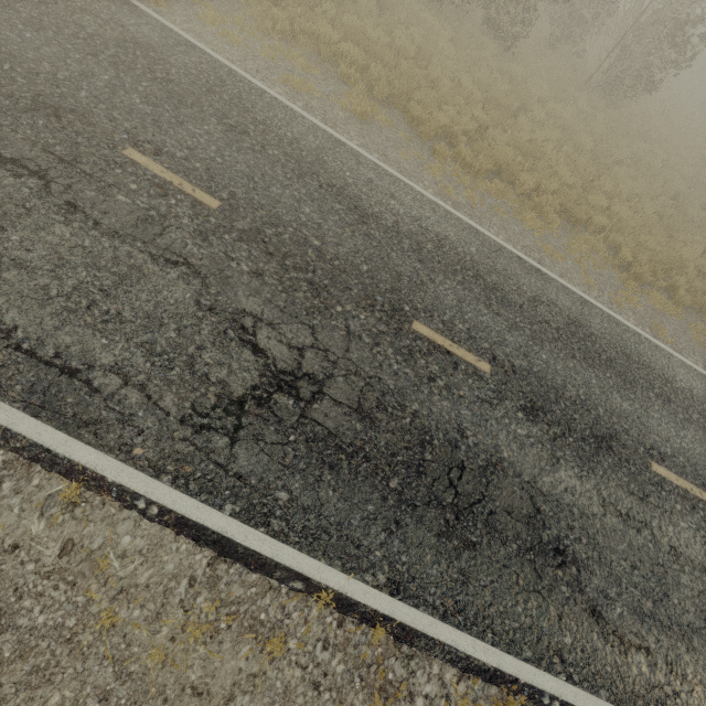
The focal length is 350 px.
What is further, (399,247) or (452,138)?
(452,138)

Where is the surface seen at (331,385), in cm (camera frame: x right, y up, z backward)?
(-29, -43, -469)

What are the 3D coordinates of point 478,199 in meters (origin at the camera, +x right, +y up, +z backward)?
(3.09, 3.80, -8.72)

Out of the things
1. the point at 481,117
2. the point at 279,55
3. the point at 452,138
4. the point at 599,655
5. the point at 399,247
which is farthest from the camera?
the point at 481,117

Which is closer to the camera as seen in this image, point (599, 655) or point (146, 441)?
point (146, 441)

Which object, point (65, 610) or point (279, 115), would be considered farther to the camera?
point (279, 115)

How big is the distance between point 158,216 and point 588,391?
767 cm

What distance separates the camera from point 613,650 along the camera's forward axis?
4535mm

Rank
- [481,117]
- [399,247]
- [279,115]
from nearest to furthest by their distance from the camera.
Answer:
[399,247]
[279,115]
[481,117]

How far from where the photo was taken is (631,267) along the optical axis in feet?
31.6

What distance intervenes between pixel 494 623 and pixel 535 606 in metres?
0.66

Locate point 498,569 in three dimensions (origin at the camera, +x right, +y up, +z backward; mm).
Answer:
(1824, -2725, -4438)

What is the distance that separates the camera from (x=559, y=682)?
4.16m

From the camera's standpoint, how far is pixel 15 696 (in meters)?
2.78

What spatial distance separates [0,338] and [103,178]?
2.53 meters

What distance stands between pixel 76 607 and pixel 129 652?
24.2 inches

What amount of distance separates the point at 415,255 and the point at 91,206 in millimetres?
4924

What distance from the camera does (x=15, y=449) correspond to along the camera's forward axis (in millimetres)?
3385

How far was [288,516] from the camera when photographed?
3.88 m

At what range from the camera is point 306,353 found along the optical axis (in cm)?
475

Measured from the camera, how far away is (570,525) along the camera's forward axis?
16.7 feet

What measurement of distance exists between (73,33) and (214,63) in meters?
2.26

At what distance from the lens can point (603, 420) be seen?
6301 millimetres
